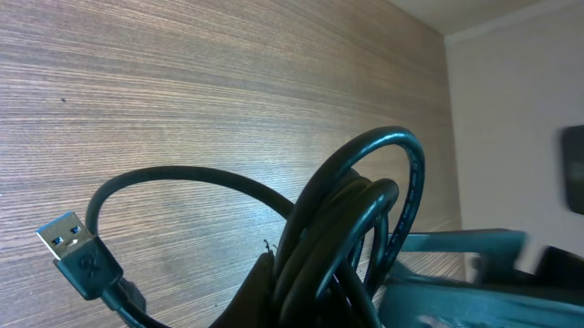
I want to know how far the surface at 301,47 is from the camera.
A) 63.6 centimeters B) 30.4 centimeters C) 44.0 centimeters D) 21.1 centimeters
C

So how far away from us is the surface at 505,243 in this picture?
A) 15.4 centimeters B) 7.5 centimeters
A

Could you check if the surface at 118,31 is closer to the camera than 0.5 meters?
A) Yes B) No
A

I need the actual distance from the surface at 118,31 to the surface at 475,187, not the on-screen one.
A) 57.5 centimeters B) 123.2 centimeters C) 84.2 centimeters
C

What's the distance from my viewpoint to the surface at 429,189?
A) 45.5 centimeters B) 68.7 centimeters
B

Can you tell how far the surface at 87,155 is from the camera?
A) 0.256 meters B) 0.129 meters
A

